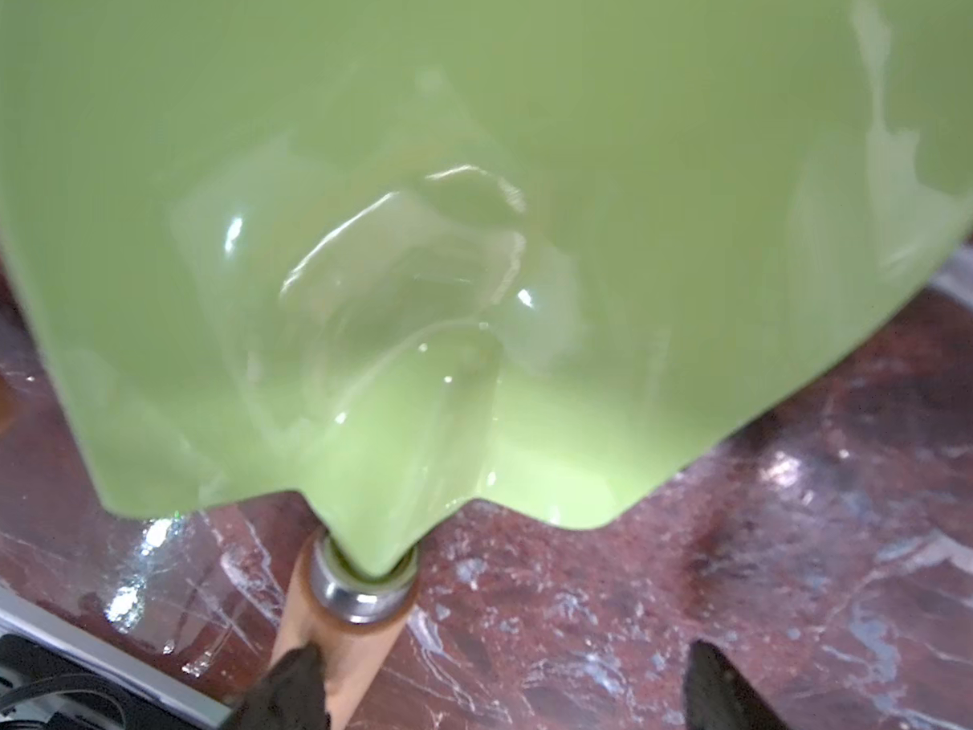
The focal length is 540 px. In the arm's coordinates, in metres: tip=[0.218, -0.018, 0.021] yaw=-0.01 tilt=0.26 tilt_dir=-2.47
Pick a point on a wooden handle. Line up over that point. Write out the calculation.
Wooden handle: pixel (348, 638)
Going straight down, the gripper lands at: (519, 585)
Offset right in the picture ≈ -0.027 m
Offset up in the picture ≈ 0.005 m (as if seen from straight overhead; perspective puts the point's pixel below the landing spot)
Picture right, in the arm's axes = (cos(yaw), sin(yaw)) = (cos(-0.01), sin(-0.01)) = (1.000, -0.010)
Picture up, in the arm's axes = (-sin(yaw), cos(yaw)) = (0.010, 1.000)
Move = offset right × picture right + offset up × picture up = -0.027 × (1.000, -0.010) + 0.005 × (0.010, 1.000) = (-0.027, 0.005) m
Target = tip + move = (0.218, -0.018) + (-0.027, 0.005) = (0.191, -0.013) m
Length of the move = √((-0.027)² + 0.005²) = 0.027 m
Lined up to begin with (within 0.02 m)? 0.027 ≥ 0.02, so no
